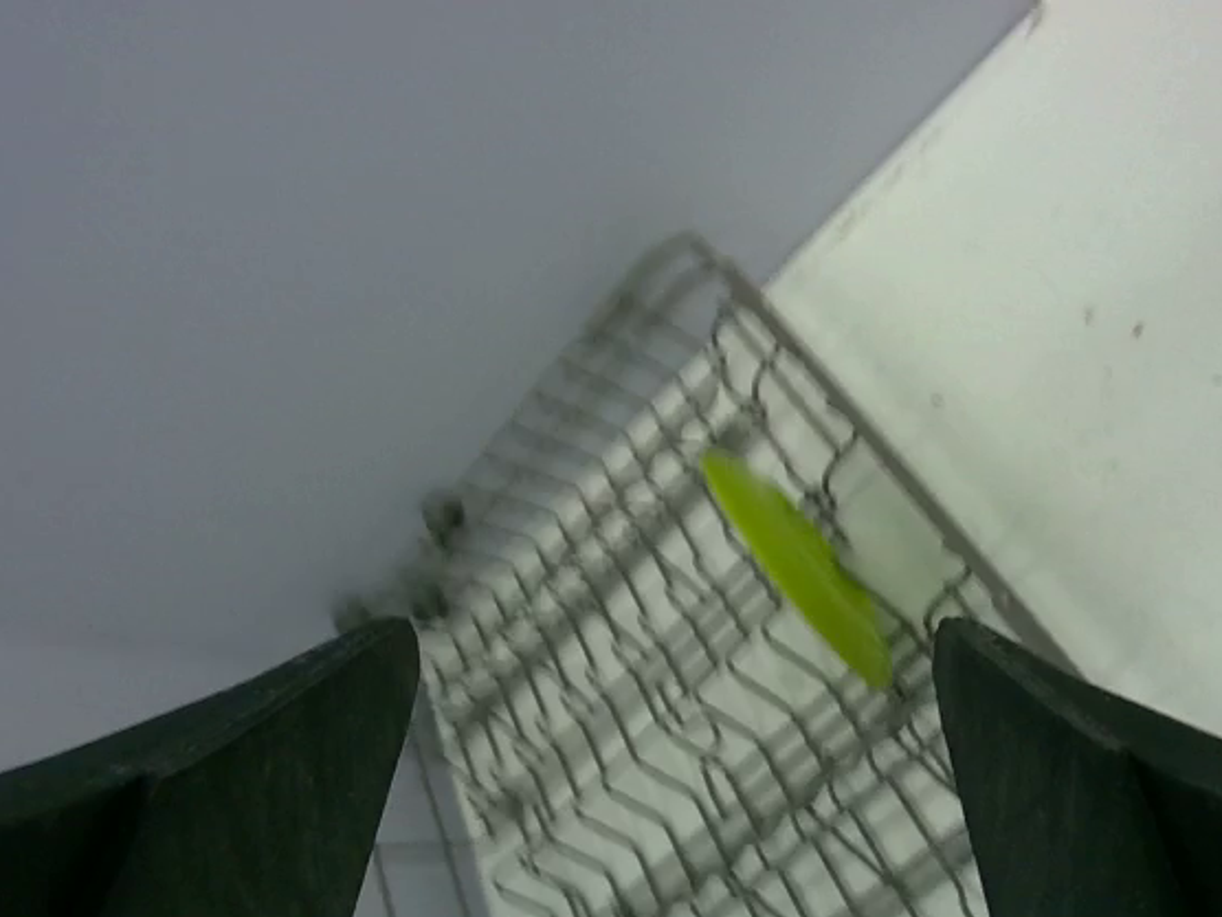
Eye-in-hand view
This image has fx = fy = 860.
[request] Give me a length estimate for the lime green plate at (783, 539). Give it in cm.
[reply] 13.1 centimetres
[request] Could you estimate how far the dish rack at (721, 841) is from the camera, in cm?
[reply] 50.2 centimetres
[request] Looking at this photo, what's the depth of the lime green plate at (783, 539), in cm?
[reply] 36.6 centimetres
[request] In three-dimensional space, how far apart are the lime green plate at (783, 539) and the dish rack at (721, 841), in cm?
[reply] 22.4 centimetres
